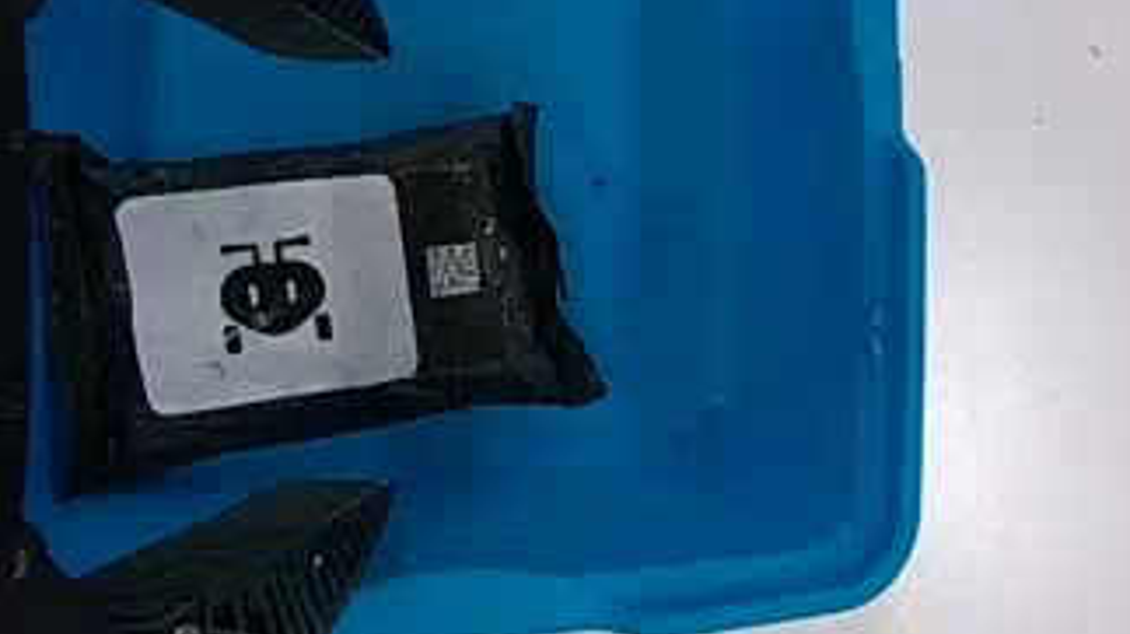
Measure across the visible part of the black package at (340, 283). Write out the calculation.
Actual span ≈ 12.7 cm
Opposite edges: (52, 316), (556, 260)
Span in pixels = √((556 - 52)² + (316 - 260)²) = 507 px
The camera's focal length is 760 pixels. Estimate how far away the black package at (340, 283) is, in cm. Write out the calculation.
Depth = focal length · actual span / span in pixels = 760 · 12.7 / 507 = 19.0 cm
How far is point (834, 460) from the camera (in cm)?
20.9
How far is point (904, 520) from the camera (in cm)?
19.4
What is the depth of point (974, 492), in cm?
29.0
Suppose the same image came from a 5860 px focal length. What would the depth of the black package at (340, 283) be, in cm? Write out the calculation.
Depth = focal length · actual span / span in pixels = 5860 · 12.7 / 507 = 146.8 cm
